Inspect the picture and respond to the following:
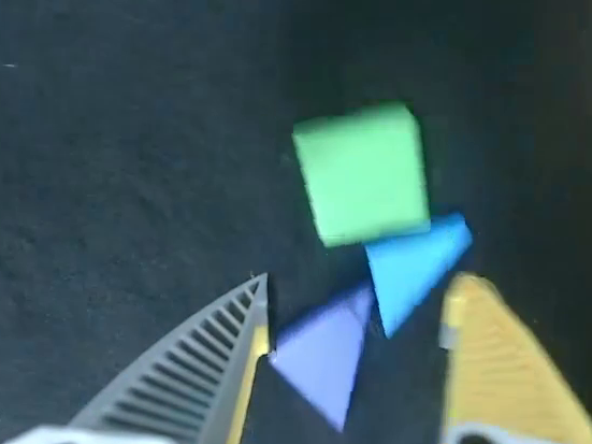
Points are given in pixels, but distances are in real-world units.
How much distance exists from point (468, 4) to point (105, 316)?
0.155m

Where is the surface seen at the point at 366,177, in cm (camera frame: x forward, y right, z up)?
(14.5, 2.1, 1.3)

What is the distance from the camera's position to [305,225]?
0.162 m

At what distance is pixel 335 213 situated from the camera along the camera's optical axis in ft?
0.492

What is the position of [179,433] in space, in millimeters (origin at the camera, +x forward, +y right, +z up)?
(79, -19, -34)

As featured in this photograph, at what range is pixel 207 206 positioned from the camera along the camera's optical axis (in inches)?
6.23

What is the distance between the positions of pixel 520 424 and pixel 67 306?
151 mm

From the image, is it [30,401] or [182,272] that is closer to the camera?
[182,272]

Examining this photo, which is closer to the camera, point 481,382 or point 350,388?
point 481,382

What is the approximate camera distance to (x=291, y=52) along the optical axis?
0.451ft

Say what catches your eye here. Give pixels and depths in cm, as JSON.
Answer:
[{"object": "green square", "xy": [361, 174], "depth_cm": 14.4}]

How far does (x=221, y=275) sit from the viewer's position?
17.0 cm

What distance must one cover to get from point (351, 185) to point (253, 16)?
0.180ft

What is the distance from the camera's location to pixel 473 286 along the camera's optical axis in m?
0.119

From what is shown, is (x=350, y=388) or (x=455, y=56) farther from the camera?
(x=350, y=388)

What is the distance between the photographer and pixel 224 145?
149 mm

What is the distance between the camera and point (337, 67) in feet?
0.457
